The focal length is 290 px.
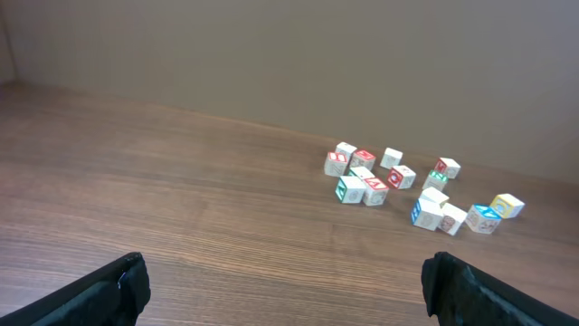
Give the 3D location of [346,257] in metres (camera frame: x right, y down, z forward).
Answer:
(0.066, 0.109, 0.341)

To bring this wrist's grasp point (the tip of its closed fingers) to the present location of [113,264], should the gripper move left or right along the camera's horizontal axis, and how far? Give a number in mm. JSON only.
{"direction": "left", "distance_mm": 48}

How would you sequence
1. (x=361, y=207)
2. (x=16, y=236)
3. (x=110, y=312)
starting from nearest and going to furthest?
(x=110, y=312) → (x=16, y=236) → (x=361, y=207)

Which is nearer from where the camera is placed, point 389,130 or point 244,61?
point 244,61

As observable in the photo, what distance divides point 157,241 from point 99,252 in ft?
0.171

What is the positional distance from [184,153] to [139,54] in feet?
0.811

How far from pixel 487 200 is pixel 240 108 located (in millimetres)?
504

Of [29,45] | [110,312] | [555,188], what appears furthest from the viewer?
[555,188]

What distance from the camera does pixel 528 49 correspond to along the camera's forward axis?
53.9cm

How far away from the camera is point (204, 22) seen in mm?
530

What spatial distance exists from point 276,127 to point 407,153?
0.291 meters

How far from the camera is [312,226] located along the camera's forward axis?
14.75 inches

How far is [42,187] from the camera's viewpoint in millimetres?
342

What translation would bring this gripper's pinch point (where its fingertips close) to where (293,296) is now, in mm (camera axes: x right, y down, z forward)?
(5, 94, 187)

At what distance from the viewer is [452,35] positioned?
0.531 meters

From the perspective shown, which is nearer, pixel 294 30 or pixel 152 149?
pixel 152 149

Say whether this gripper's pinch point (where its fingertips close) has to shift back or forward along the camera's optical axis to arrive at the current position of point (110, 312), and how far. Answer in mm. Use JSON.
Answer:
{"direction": "back", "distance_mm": 17}

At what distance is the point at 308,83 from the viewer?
1.910 feet

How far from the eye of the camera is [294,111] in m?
0.613

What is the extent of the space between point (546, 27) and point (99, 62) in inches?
32.87

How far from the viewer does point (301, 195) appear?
43.2cm

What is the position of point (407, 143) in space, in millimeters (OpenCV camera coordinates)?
(259, -44, 643)

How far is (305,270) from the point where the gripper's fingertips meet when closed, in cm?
23.3

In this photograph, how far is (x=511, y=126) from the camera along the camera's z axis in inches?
24.21

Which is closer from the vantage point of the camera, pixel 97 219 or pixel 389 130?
pixel 97 219

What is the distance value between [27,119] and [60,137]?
3.37 inches

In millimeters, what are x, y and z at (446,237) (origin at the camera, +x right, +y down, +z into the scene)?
(219, 104, 408)
